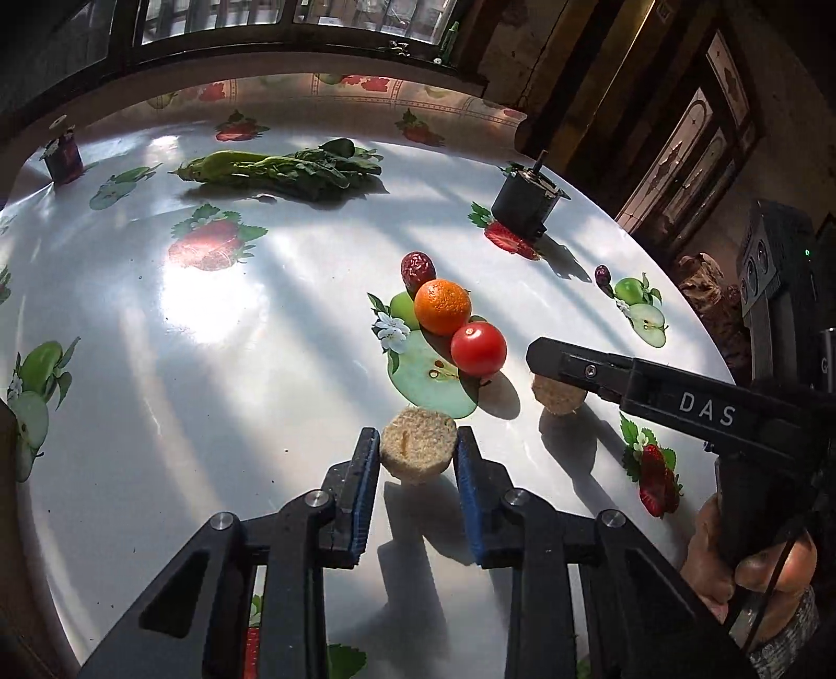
Can you tell how far the tan cut chunk at (415, 446) is from the camera (centimeters)? Tell me briefly.
It's roughly 10.6 centimeters from the lens.
I need the width of the tan cut chunk at (415, 446). [centimeters] Tell me briefly.
It's about 2.5 centimeters across.
What distance is the tabletop at (209, 365) from the camera at (centimeters)? Tell me briefly.
Looks like 13.7 centimeters.
